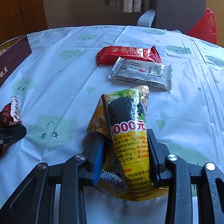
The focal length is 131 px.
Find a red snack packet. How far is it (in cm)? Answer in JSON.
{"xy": [128, 53], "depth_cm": 22.4}
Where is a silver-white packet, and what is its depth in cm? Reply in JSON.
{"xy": [141, 72], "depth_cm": 18.5}
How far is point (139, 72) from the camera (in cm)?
18.5
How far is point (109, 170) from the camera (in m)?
0.090
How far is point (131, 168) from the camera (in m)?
0.078
